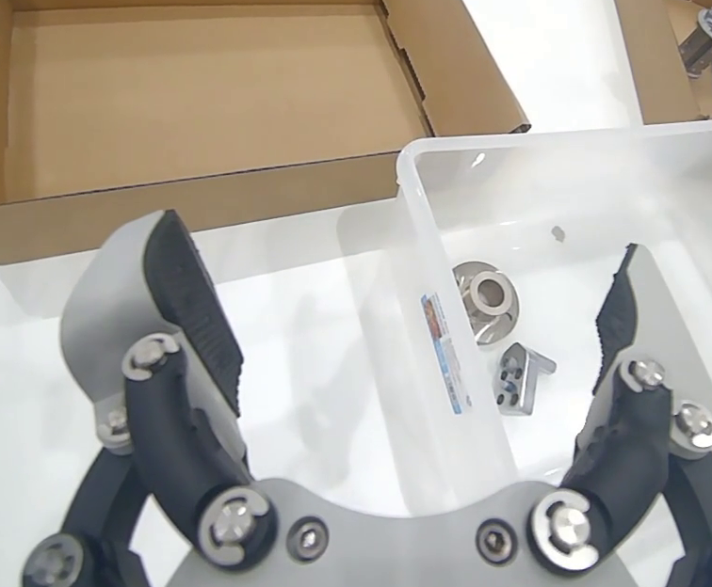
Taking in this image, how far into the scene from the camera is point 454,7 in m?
0.30

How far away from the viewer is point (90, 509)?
0.08 meters

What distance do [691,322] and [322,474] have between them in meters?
0.30

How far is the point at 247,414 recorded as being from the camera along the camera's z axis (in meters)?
0.26

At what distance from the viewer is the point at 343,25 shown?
368 mm

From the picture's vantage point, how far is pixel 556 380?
11.99 inches

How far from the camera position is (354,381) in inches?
10.84

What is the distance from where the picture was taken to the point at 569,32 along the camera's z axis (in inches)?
16.79

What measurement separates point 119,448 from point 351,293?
0.685 feet

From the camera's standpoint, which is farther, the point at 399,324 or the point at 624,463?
the point at 399,324

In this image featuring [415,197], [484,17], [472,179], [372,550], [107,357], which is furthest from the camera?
[484,17]

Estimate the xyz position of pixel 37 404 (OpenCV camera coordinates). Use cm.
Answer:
(-16.4, 5.7, 24.3)

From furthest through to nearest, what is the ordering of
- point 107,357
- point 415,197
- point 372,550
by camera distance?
1. point 415,197
2. point 107,357
3. point 372,550

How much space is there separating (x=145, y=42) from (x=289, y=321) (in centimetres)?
24.3

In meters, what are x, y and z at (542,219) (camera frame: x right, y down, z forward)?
(0.148, -0.057, 0.344)

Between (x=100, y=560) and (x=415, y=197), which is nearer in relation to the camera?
(x=100, y=560)

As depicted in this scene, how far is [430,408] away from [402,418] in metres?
0.02

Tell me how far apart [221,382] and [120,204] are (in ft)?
0.56

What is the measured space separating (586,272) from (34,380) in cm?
36.2

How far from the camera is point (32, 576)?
0.07 metres

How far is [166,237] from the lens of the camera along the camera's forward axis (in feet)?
0.34

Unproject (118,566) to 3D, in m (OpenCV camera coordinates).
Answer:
(-0.039, 0.044, 0.079)
